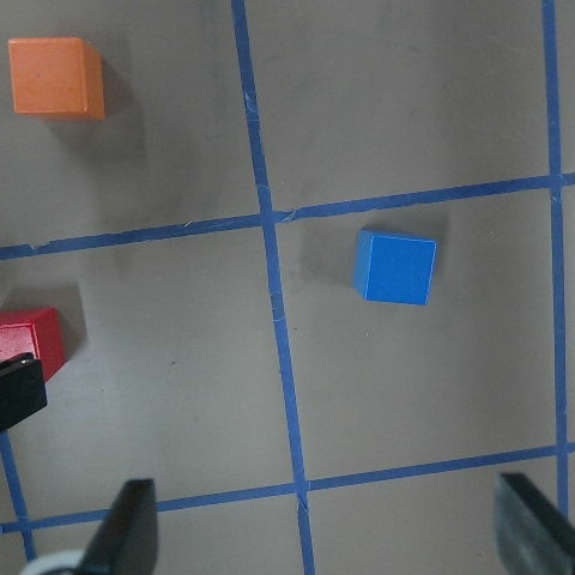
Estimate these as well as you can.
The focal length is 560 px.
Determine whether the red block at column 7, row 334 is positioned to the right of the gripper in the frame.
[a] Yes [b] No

b

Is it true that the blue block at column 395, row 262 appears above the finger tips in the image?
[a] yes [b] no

a

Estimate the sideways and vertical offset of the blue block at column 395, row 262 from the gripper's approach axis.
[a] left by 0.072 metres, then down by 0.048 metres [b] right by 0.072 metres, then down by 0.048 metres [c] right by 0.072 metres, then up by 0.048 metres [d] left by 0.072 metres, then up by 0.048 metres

c

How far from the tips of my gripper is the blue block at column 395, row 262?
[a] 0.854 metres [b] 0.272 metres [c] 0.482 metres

b

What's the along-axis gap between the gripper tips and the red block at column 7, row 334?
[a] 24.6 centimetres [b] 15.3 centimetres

a

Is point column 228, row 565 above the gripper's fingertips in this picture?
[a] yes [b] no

b

